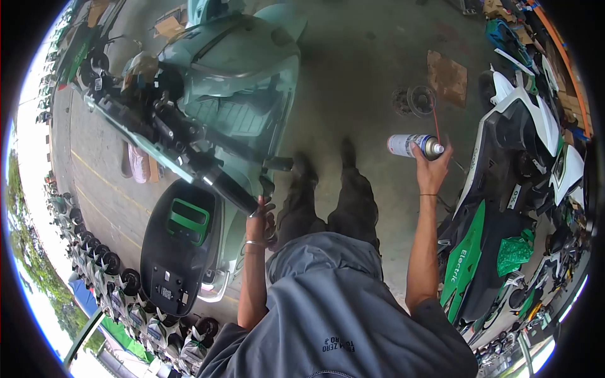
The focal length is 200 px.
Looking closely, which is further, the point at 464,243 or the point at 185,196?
the point at 464,243

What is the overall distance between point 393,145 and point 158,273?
0.912m

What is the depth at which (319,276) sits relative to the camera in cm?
35.9

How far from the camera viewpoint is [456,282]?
72.0 centimetres

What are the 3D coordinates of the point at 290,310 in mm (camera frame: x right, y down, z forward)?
(-21, 204, 276)

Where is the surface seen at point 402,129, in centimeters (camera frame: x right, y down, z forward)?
(67.4, -39.6, 116.5)

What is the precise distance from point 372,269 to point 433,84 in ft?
4.370

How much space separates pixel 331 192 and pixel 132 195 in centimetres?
229.8

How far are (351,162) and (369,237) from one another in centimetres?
80.7

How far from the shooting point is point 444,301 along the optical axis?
762mm

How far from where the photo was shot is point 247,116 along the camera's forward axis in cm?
65.5

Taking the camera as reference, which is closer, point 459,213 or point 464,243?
point 464,243

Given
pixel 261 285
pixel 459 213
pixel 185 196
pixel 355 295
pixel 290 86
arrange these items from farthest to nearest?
1. pixel 459 213
2. pixel 290 86
3. pixel 185 196
4. pixel 261 285
5. pixel 355 295

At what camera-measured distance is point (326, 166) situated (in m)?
1.294

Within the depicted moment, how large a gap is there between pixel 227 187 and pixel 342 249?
0.324m

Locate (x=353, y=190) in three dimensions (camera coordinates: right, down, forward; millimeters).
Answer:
(197, 13, 757)

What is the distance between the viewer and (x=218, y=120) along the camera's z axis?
673 mm

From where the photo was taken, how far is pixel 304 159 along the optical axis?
1290 mm

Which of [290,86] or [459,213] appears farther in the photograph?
[459,213]

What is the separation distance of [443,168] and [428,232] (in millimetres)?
148

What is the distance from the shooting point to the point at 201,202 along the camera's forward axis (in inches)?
24.64

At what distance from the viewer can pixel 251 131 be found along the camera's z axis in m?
0.641

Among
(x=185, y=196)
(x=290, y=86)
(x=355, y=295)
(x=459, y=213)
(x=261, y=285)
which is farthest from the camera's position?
(x=459, y=213)
